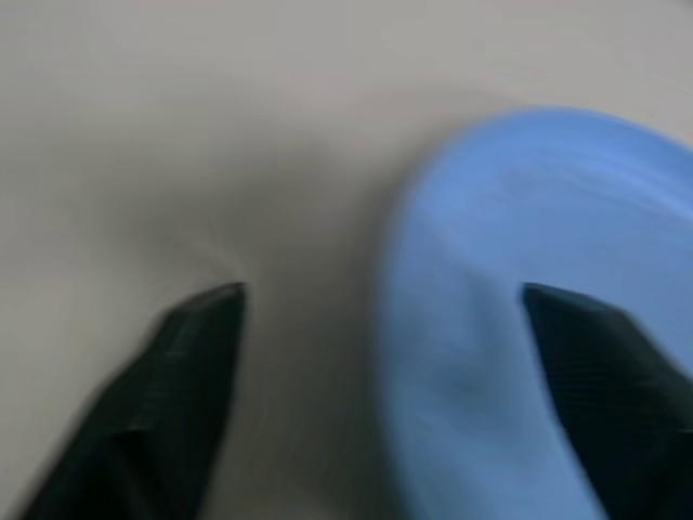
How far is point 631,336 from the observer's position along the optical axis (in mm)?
72

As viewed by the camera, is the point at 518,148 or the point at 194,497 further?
the point at 518,148

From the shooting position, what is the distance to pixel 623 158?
16.4 cm

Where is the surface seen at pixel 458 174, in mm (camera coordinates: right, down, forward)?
(36, -29, 139)

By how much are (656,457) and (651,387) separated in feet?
0.03

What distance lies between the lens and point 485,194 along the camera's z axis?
139mm

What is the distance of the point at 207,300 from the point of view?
0.08 meters

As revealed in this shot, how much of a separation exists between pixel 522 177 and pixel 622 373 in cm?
9.5

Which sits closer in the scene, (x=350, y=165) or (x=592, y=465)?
(x=592, y=465)

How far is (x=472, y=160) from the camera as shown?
0.14m

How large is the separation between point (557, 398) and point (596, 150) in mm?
115

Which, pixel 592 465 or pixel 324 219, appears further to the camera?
pixel 324 219

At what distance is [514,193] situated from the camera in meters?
0.14

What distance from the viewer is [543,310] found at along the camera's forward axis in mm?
95

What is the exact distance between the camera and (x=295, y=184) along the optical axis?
5.04 inches

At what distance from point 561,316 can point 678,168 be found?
0.426ft

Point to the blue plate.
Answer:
[519,260]

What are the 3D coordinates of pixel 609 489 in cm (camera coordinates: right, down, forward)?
(4.4, 3.8, 7.1)
